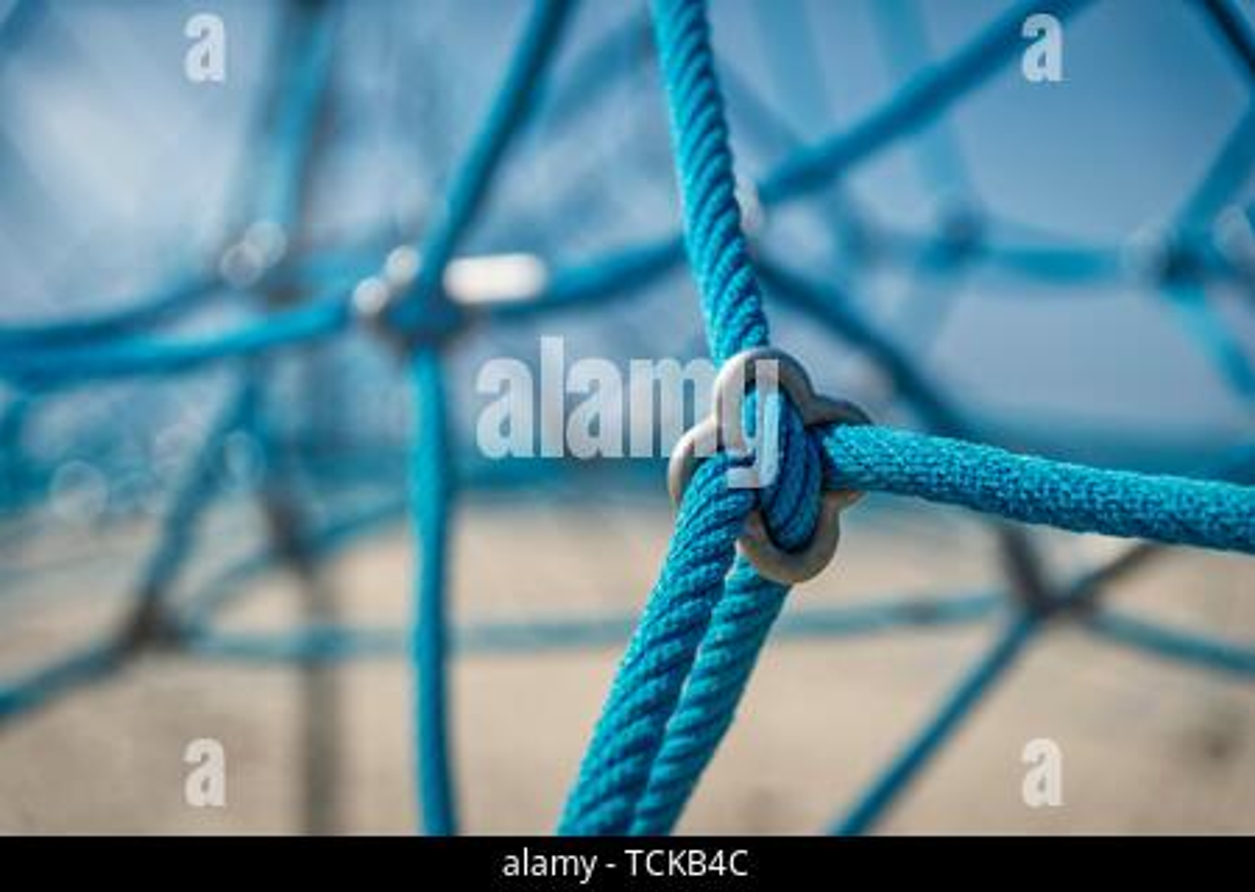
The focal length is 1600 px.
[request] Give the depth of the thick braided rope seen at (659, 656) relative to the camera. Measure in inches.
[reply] Roughly 19.5 inches.
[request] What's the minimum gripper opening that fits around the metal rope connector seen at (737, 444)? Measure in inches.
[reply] roughly 2.6 inches
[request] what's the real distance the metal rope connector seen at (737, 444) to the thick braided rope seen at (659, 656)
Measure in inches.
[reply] approx 2.8 inches
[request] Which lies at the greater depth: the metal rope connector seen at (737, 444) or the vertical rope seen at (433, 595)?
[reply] The more distant is the vertical rope.
